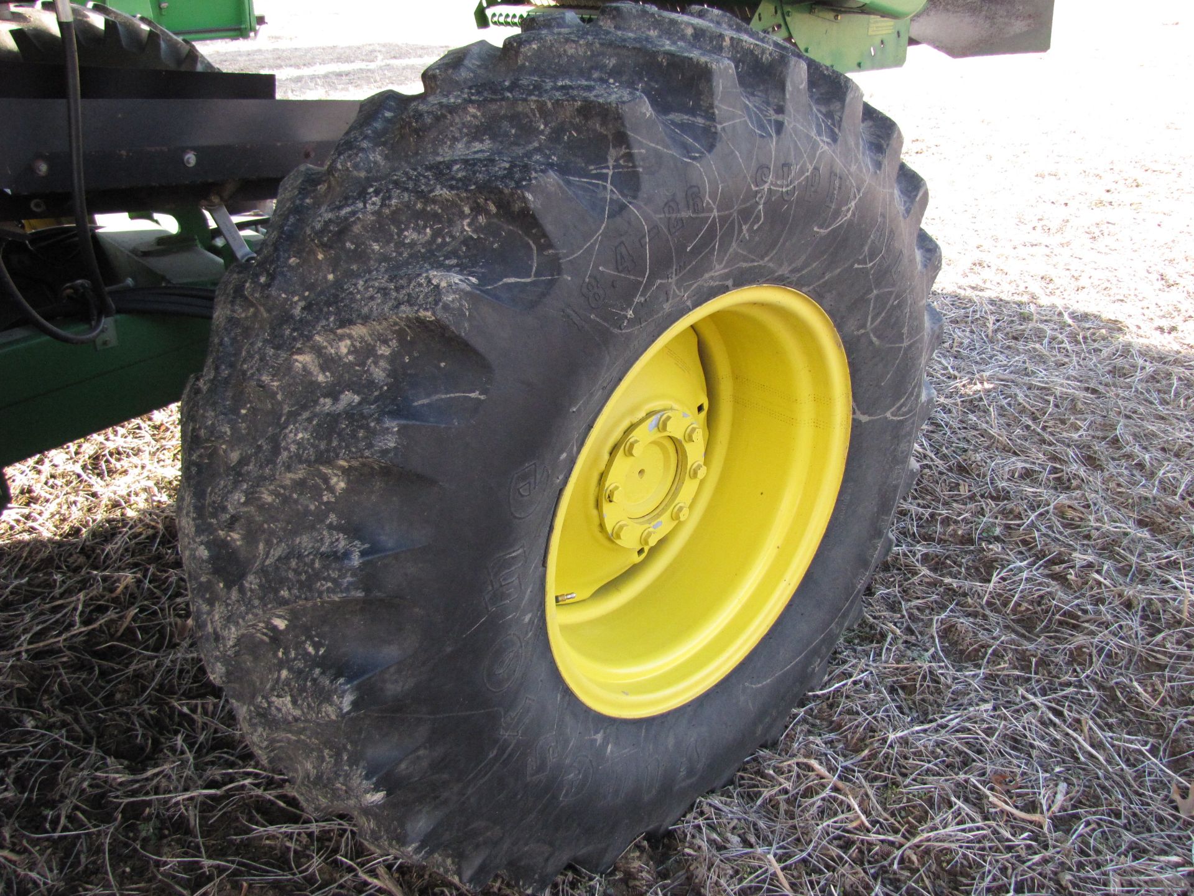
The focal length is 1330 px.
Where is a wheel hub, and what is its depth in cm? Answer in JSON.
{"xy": [652, 478], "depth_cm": 238.3}
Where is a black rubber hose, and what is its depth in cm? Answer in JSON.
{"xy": [78, 163], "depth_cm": 203.3}
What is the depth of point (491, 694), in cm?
194.1
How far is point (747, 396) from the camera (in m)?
2.460
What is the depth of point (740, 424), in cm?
250.5
